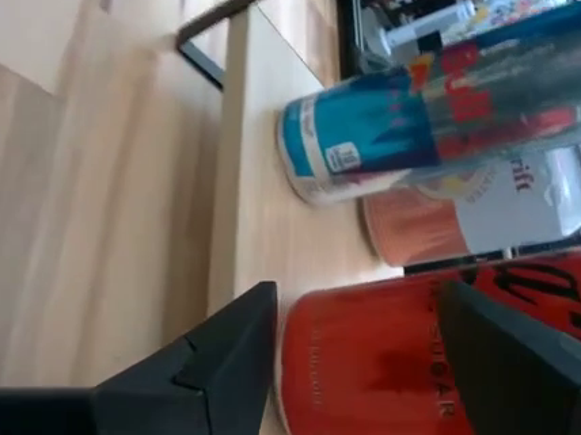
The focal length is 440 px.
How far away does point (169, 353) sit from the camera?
0.228 feet

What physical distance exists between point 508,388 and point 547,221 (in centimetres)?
18.0

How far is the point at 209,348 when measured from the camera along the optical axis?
0.070 meters

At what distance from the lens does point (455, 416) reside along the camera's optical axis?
120mm

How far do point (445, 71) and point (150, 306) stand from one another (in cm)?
14.7

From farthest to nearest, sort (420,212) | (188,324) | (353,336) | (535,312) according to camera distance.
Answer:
(420,212)
(188,324)
(353,336)
(535,312)

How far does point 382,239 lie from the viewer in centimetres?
26.1

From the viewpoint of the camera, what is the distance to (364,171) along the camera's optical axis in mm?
186

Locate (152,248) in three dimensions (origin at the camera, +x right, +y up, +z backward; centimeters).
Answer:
(-5.6, -1.3, -18.5)

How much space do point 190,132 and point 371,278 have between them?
0.441ft

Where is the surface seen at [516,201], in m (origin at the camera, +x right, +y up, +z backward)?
(0.118, 0.008, -0.220)

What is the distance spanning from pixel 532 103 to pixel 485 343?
11.1 cm

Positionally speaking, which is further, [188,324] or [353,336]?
[188,324]

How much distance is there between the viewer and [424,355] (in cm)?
12.6

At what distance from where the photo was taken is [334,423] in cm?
13.7

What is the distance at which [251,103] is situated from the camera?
0.188m

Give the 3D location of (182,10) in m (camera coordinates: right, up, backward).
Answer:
(-0.057, 0.110, -0.237)

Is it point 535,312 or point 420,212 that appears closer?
point 535,312

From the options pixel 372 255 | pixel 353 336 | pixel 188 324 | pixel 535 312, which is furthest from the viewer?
pixel 372 255

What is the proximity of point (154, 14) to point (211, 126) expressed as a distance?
59 mm

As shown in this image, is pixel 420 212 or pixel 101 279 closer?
pixel 101 279

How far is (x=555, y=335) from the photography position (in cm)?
7.0

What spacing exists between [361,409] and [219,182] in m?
0.098
